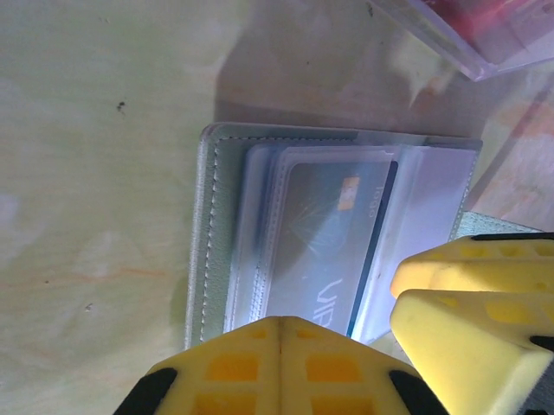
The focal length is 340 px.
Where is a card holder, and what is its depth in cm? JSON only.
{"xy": [258, 170], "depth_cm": 8.4}
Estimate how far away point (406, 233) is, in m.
0.148
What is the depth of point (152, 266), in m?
0.086
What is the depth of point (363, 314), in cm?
14.9
